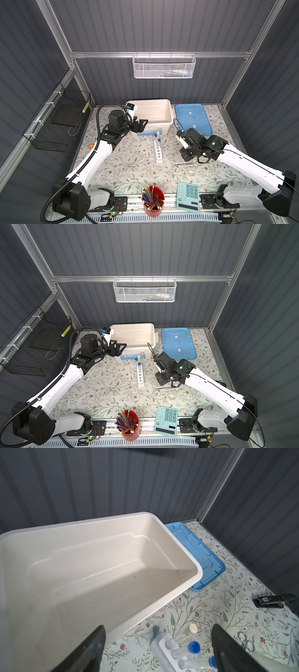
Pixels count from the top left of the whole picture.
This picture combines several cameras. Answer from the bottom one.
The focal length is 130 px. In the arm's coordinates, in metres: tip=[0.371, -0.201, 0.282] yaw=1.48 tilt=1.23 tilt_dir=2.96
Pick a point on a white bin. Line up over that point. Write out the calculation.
White bin: pixel (94, 524)
Going straight down, the gripper lands at: (127, 668)
Error right in the picture ~ -0.122 m
Error up in the picture ~ 0.227 m
Picture right, in the arm's axes = (cos(yaw), sin(yaw)) = (cos(1.48), sin(1.48)) = (0.091, 0.996)
Picture up, in the arm's axes = (-sin(yaw), cos(yaw)) = (-0.996, 0.091)
Move = error right * picture right + error up * picture up = -0.122 * (0.091, 0.996) + 0.227 * (-0.996, 0.091) = (-0.237, -0.101) m
Target = tip + move = (0.371, -0.201) + (-0.237, -0.101) = (0.134, -0.302) m
Length of the move = sqrt((-0.237)**2 + (-0.101)**2) = 0.258 m
Lined up to begin with (within 0.02 m)? 0.258 >= 0.02, so no
